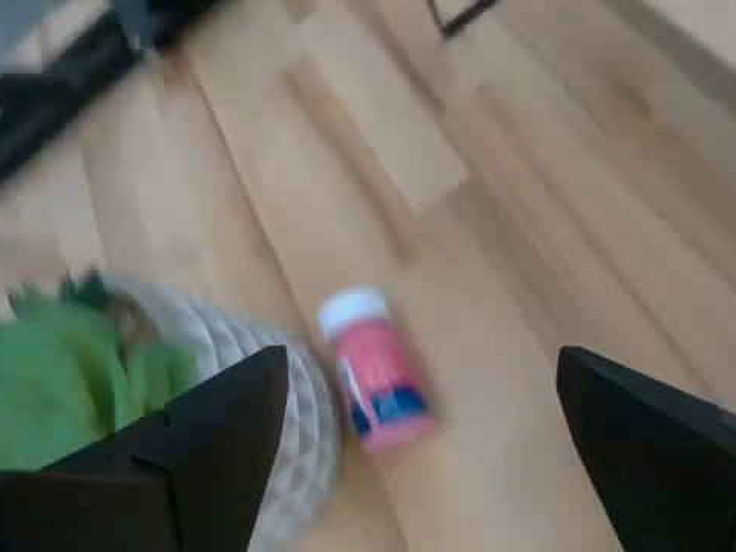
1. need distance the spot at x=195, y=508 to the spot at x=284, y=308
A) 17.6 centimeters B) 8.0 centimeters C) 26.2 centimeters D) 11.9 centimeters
C) 26.2 centimeters
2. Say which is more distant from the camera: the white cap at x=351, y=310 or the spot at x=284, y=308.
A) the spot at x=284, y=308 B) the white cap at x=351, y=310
A) the spot at x=284, y=308
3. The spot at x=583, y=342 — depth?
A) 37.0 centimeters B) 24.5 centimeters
B) 24.5 centimeters
